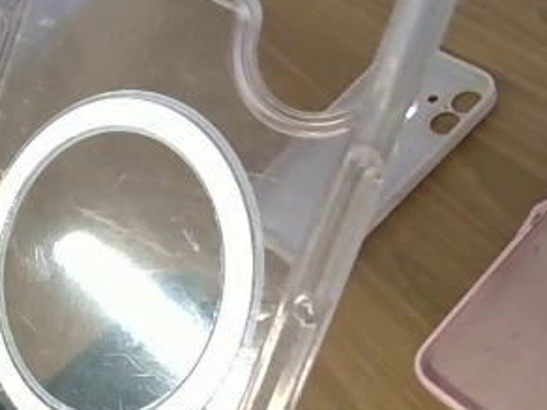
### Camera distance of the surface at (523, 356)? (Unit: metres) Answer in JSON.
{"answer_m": 0.335}

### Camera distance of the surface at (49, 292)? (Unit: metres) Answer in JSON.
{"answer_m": 0.111}

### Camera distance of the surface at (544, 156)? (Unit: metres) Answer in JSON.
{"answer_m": 0.392}

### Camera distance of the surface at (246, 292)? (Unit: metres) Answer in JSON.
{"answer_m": 0.096}

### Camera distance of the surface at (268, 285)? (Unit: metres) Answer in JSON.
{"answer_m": 0.095}

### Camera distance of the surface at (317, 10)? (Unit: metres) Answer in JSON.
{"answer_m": 0.515}

